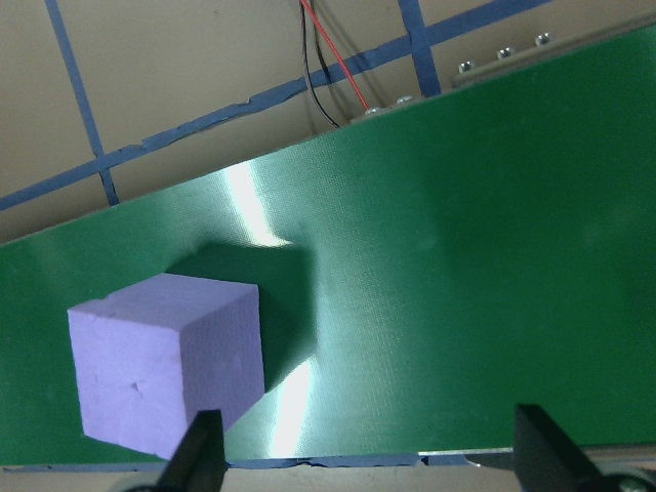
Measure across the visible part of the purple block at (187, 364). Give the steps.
True size ≈ 8.3 cm
Edge pixels: (75, 372), (261, 360)
Size in the image = √((261 − 75)² + (372 − 360)²) = 186 px
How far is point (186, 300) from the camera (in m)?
0.214
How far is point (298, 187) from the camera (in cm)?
21.5
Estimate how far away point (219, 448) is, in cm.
14.2
